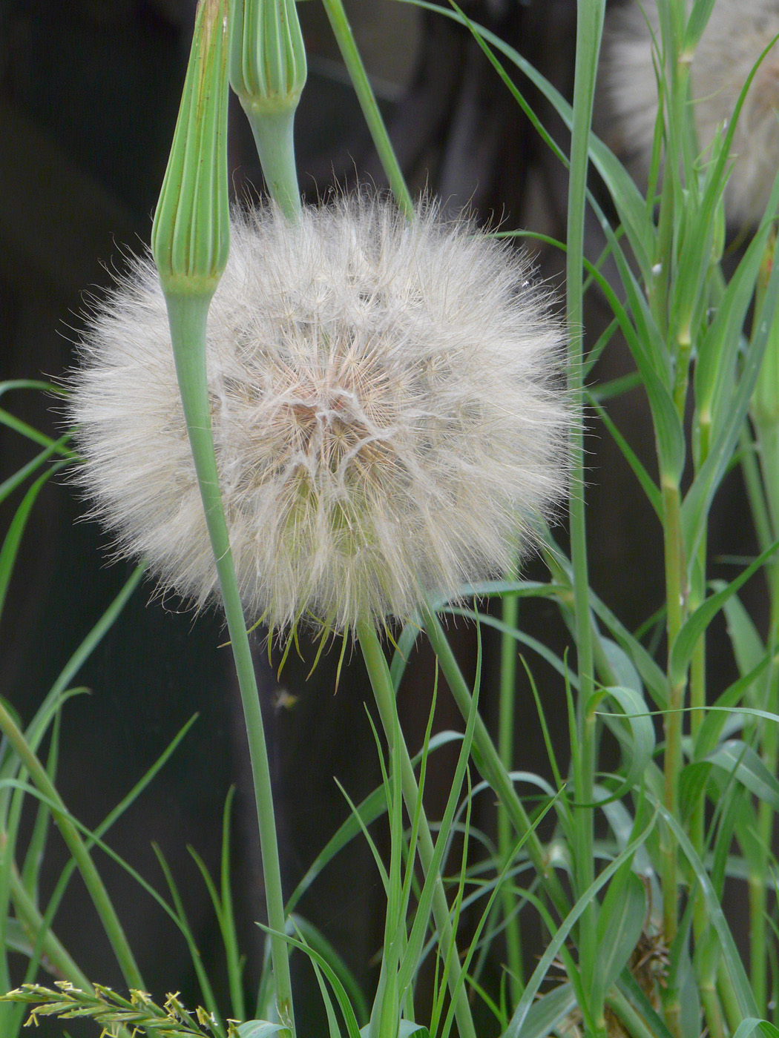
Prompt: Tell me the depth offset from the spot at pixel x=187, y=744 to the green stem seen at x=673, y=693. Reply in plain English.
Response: I'd say -8.8 cm.

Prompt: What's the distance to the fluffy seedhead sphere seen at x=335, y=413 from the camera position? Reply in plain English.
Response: About 18.9 cm from the camera.

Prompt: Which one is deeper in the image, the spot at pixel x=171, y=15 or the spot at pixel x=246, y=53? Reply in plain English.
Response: That's the spot at pixel x=171, y=15.

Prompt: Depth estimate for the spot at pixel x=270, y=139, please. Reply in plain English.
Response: Somewhere near 19.8 cm.

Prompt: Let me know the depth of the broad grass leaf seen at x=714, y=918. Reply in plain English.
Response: I'd estimate 22.2 cm.

